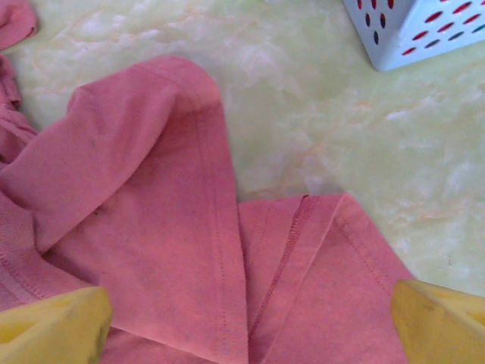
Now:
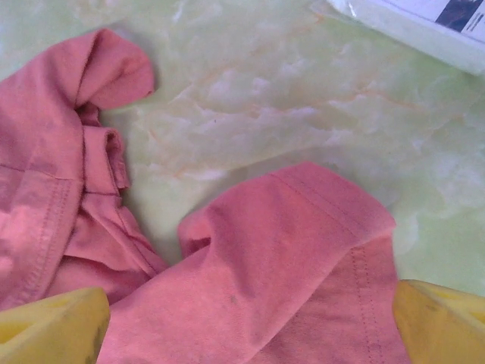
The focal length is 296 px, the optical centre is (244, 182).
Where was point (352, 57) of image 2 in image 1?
out of view
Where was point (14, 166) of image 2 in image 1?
out of view
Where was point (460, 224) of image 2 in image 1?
[259, 88]
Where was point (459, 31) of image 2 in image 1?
out of view
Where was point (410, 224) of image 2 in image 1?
[226, 94]
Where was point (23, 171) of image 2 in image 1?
out of view
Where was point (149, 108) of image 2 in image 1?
[34, 47]
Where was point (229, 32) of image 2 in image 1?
out of view
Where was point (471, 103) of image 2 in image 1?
[261, 12]
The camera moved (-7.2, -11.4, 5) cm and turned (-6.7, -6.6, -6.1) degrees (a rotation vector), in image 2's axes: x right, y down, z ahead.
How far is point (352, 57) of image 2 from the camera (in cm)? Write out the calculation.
Match in image 1: out of view, so can't triangulate
Depth by eye ≈ 18.0 cm
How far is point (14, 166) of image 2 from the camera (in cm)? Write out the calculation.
Match in image 1: out of view, so can't triangulate
Depth by eye ≈ 20.4 cm
